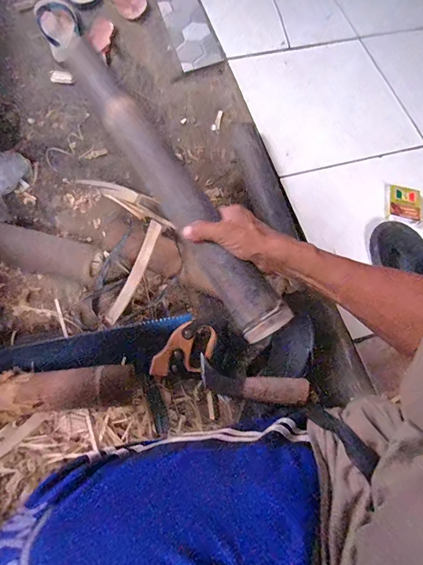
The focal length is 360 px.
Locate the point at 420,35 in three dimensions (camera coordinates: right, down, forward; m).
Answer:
(0.674, -0.797, 1.167)

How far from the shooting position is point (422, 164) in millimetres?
874

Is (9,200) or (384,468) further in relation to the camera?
(9,200)

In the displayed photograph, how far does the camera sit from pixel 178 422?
670 millimetres

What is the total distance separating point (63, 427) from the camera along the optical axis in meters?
0.652

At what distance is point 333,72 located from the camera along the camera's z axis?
0.971 meters

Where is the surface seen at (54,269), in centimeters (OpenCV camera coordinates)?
(-33.7, -2.9, 77.6)

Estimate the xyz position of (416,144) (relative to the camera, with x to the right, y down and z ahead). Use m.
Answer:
(0.518, -0.349, 0.914)

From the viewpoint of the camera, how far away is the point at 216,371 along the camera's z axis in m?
0.687

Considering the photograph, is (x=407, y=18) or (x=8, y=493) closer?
(x=8, y=493)

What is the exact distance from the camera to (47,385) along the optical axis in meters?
0.606

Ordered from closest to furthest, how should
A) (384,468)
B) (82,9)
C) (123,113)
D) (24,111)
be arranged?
(384,468) → (123,113) → (24,111) → (82,9)

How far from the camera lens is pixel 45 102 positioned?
3.108 ft

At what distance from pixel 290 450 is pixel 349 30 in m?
1.191

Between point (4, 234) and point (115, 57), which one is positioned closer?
point (4, 234)

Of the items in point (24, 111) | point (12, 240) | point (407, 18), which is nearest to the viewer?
point (12, 240)

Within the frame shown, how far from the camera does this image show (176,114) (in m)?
0.938

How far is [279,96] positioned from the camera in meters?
1.035

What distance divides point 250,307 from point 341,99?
0.814 m

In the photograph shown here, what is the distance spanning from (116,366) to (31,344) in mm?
166

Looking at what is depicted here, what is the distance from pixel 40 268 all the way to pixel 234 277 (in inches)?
19.74

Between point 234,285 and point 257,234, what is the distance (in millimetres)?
72

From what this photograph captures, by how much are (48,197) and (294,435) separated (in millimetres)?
739
